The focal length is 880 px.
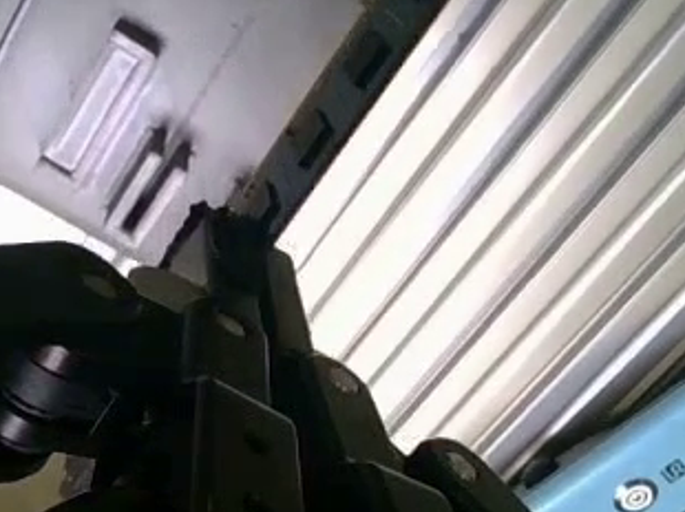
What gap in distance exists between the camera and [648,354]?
0.383 meters

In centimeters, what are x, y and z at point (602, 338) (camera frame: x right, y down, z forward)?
(10.5, 3.5, 37.8)

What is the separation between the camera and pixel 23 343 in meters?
0.092

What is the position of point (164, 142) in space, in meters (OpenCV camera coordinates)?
(-0.064, -0.041, 0.309)

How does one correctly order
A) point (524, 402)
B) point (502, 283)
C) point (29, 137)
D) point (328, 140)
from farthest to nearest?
1. point (524, 402)
2. point (502, 283)
3. point (29, 137)
4. point (328, 140)

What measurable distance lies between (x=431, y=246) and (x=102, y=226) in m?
0.128

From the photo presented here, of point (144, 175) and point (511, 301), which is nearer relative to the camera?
point (144, 175)

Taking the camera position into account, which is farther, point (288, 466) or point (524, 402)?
point (524, 402)

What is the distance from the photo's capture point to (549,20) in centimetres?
32.0

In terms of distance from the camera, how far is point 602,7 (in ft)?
1.053

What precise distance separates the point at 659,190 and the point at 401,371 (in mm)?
121

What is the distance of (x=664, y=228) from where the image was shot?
36.0 cm

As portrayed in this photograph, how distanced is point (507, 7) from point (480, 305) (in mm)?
116

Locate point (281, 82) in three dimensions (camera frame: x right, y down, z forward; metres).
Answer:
(-0.022, -0.060, 0.308)

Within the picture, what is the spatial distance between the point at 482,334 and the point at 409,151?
0.086m

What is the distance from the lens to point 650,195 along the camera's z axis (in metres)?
0.353

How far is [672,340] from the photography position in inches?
15.05

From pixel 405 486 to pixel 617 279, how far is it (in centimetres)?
28.9

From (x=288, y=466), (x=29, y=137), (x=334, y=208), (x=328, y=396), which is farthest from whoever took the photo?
(x=334, y=208)

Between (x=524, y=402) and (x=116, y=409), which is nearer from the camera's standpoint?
(x=116, y=409)

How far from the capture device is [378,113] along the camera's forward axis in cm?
32.6

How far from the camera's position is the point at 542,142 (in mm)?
339
